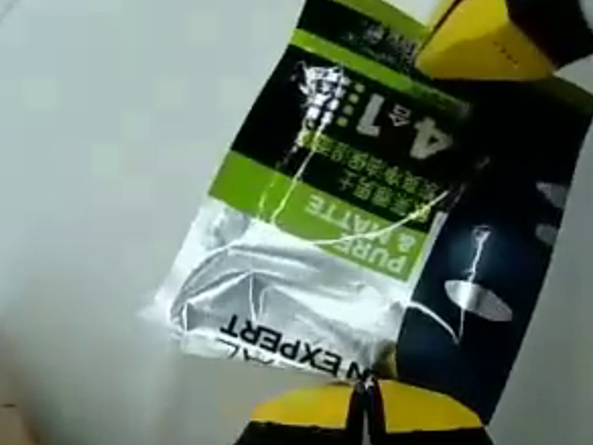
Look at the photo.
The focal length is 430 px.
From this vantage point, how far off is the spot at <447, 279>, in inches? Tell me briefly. The spot at <447, 279> lies at roughly 5.3 in from the camera.
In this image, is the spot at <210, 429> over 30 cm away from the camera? No.
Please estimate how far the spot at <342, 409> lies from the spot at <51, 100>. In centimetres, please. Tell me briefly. Measured point to point, the spot at <342, 409> and the spot at <51, 100> are 20.1 cm apart.
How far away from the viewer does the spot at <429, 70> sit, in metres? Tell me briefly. The distance from the camera to the spot at <429, 70> is 0.132 m.
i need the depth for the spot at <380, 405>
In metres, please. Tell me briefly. The spot at <380, 405> is at a depth of 0.096 m.
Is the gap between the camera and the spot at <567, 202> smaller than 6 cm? No.
